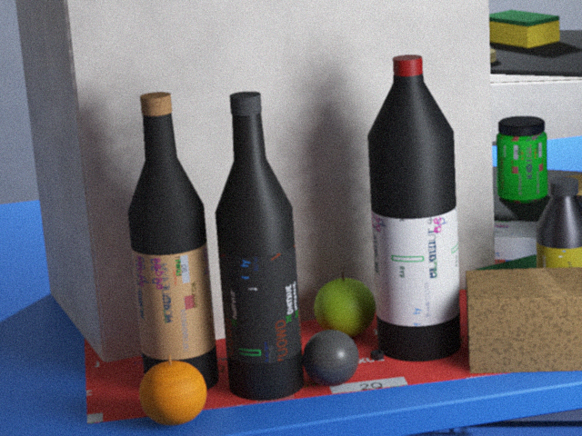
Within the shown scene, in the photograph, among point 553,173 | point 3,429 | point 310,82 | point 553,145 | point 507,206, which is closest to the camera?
point 3,429

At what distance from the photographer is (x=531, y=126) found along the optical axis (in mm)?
1968

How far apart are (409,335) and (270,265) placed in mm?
189

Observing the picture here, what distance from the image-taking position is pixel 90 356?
5.213 feet

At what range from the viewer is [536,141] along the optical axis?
197.2 centimetres

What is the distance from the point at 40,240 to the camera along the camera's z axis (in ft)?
6.57

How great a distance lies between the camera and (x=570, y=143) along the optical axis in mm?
2308

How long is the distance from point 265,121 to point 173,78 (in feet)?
0.38

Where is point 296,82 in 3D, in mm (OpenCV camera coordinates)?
(5, -145, 1570)

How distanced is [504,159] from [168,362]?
2.448 ft

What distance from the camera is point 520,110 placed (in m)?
2.96

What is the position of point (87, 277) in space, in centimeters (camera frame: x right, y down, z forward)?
(-21.8, 6.4, 157.4)

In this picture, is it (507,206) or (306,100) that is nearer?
(306,100)

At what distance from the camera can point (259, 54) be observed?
5.073 feet

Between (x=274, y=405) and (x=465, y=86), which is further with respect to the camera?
(x=465, y=86)

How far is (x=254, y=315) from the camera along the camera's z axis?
4.667 feet

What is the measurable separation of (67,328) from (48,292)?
0.13m
